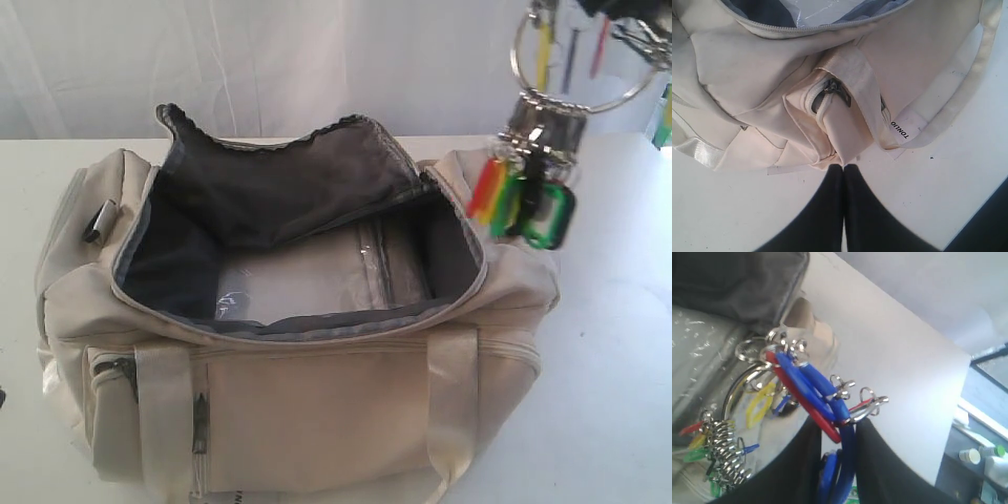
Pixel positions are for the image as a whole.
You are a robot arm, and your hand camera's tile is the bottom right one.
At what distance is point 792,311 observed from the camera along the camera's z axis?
42.0 cm

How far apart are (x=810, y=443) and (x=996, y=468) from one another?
1614mm

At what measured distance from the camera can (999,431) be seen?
4.895 ft

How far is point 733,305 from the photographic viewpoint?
1.312 feet

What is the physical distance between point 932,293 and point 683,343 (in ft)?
1.878

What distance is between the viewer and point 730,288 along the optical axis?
426 millimetres

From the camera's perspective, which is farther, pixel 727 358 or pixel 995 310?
pixel 995 310

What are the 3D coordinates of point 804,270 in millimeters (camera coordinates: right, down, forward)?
(-60, -166, 447)

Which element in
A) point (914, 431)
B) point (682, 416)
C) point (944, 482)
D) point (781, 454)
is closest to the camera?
point (781, 454)

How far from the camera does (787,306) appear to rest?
0.405 m

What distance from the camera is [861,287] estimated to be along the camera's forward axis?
0.642 meters

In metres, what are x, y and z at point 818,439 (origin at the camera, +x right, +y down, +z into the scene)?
(-0.008, 0.028, 0.099)

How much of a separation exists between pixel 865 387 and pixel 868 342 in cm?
11.1

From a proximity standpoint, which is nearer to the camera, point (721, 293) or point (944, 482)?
point (721, 293)

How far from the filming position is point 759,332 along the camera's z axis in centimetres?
39.4

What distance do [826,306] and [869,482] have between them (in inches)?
21.10

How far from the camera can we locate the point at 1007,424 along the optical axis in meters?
1.534
